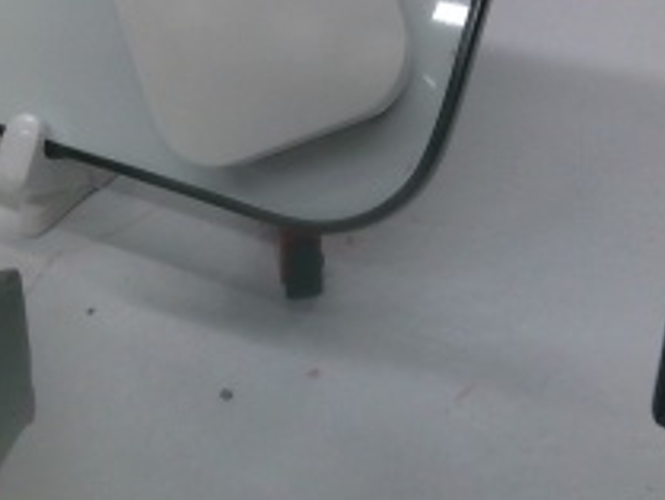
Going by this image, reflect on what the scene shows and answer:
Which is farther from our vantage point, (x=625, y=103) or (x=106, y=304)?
(x=625, y=103)

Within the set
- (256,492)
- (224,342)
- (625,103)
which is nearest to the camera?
(256,492)

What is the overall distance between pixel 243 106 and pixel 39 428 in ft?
0.303

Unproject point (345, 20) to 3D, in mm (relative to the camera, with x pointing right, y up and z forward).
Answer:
(3, 53, 159)

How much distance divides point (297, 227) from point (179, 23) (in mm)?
58

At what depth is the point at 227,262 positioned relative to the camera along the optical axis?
203 mm

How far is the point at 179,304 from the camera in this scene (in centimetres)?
19.1

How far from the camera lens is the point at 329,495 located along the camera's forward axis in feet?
0.510

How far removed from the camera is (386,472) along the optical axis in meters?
0.161

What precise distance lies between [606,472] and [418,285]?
0.224ft

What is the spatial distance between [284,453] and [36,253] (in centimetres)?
9.5

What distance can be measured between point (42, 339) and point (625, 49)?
26.2cm

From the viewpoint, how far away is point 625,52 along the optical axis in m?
0.304

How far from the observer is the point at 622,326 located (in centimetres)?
19.7

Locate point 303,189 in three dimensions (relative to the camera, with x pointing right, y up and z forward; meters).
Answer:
(-0.008, 0.015, 0.175)

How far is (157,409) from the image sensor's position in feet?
0.553

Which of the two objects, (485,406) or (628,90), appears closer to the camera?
(485,406)

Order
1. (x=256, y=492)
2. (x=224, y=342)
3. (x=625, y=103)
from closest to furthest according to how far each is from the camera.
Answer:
1. (x=256, y=492)
2. (x=224, y=342)
3. (x=625, y=103)

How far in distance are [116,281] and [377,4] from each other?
0.103 meters

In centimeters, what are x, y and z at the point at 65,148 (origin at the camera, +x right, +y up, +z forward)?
(-7.5, 2.9, 18.8)

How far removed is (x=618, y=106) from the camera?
27.4 centimetres

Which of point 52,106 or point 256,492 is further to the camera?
point 52,106

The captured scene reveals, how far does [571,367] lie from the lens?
186 millimetres
